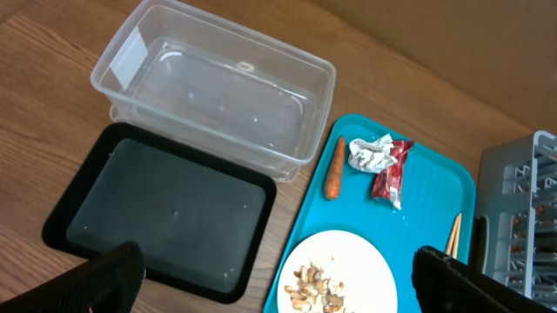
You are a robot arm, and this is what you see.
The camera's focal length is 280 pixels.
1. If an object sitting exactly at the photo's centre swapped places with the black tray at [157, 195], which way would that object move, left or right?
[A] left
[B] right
A
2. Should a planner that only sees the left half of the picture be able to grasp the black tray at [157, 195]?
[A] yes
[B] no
A
